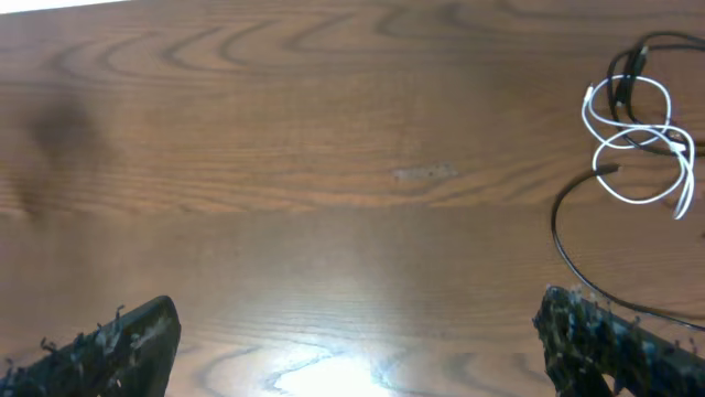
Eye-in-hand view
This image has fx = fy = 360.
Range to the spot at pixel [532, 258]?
17 in
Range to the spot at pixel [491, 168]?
18 in
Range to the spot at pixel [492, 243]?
18 in
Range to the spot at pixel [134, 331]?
3 in
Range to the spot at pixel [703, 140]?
17 in
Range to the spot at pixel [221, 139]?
20 in
